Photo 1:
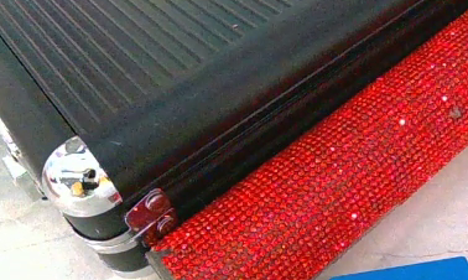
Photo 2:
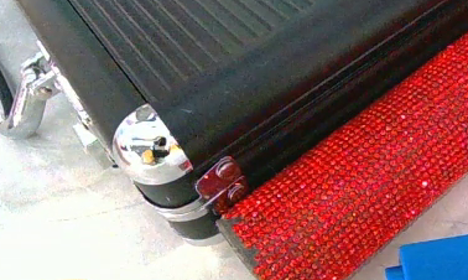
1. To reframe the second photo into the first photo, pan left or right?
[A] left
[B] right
B
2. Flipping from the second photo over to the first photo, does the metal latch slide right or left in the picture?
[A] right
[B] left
B
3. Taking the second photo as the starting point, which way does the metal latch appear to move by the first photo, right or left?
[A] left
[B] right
A
